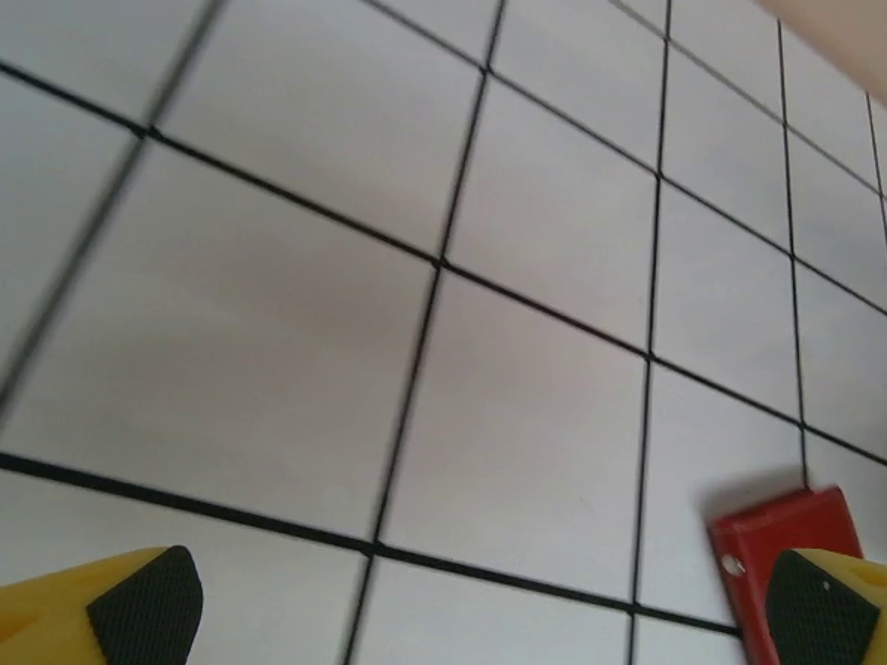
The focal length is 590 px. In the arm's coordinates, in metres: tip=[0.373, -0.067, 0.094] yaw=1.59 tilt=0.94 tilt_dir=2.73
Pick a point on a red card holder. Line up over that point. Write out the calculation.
Red card holder: at (802, 518)
Spot straight below the gripper: (328, 579)
Offset right in the image ≈ 0.191 m
Offset up in the image ≈ 0.023 m
Image right, in the arm's axes = (cos(yaw), sin(yaw)) = (cos(1.59), sin(1.59)) = (-0.019, 1.000)
Image up, in the arm's axes = (-sin(yaw), cos(yaw)) = (-1.000, -0.019)
Move = offset right × image right + offset up × image up = 0.191 × (-0.019, 1.000) + 0.023 × (-1.000, -0.019) = (-0.027, 0.191) m
New position = tip + move = (0.373, -0.067) + (-0.027, 0.191) = (0.346, 0.124) m
Distance to move = √((-0.027)² + 0.191²) = 0.193 m
Lined up before moving (within 0.02 m)? 0.193 ≥ 0.02, so no
